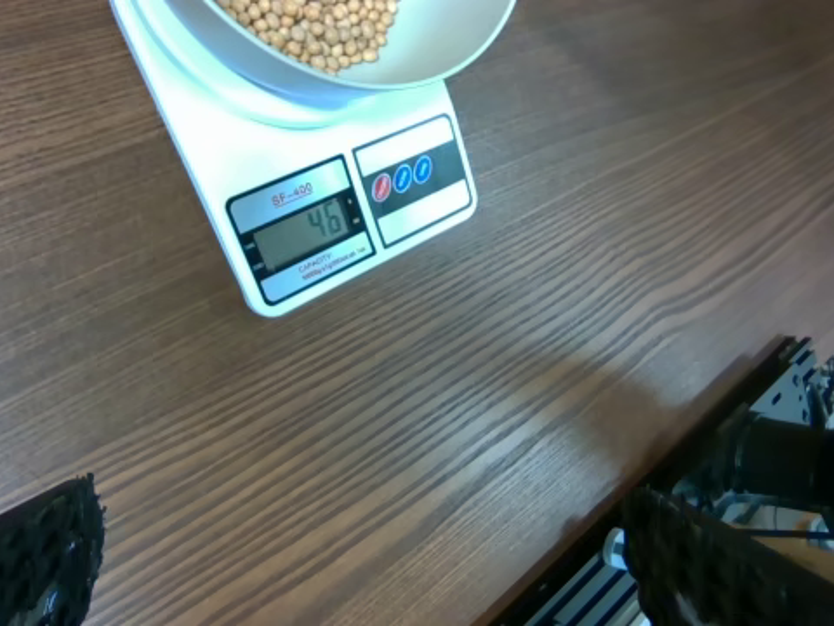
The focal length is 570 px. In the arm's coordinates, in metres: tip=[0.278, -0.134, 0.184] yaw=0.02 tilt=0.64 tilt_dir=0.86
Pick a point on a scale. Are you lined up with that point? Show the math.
Scale: at (334, 181)
Going straight down, the gripper lands at: (189, 384)
Gap right in the picture ≈ 0.066 m
Gap up in the picture ≈ 0.102 m
Picture right, in the arm's axes = (cos(yaw), sin(yaw)) = (cos(0.02), sin(0.02)) = (1.000, 0.020)
Picture up, in the arm's axes = (-sin(yaw), cos(yaw)) = (-0.020, 1.000)
Move = gap right * picture right + gap up * picture up = 0.066 * (1.000, 0.020) + 0.102 * (-0.020, 1.000) = (0.064, 0.103) m
Goal = tip + move = (0.278, -0.134) + (0.064, 0.103) = (0.342, -0.031) m
Distance to move = sqrt(0.064^2 + 0.103^2) = 0.121 m
Lined up (within 0.02 m)? 0.121 >= 0.02, so no
